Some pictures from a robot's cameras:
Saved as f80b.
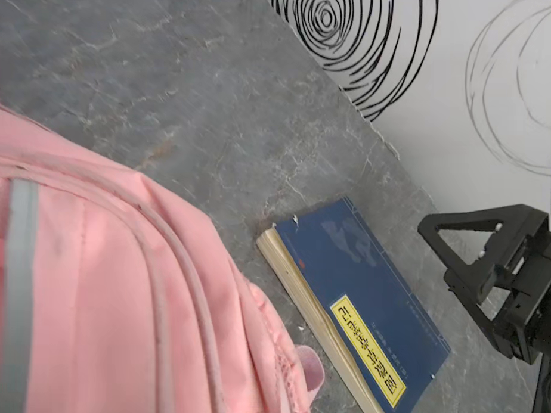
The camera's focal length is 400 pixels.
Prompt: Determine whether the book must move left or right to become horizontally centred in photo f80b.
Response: left

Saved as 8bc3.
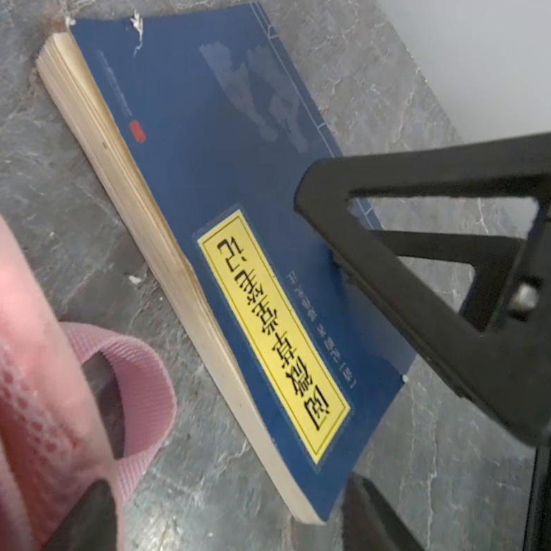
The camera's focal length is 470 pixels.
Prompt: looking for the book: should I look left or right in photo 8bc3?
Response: left

